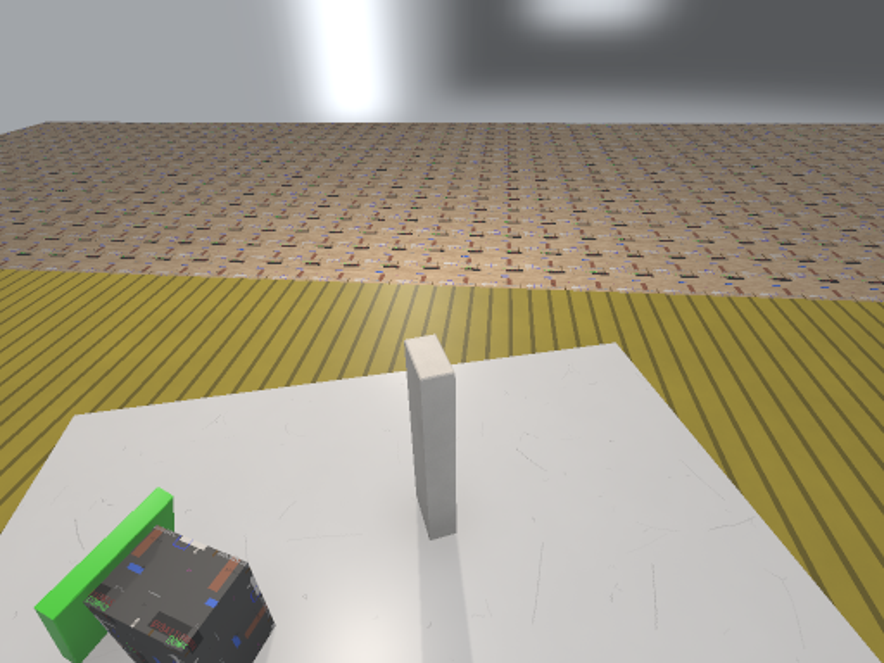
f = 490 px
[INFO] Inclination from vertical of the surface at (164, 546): 90°
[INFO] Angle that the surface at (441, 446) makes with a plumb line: 0°
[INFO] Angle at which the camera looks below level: 35°
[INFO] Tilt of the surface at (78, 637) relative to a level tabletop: 67°
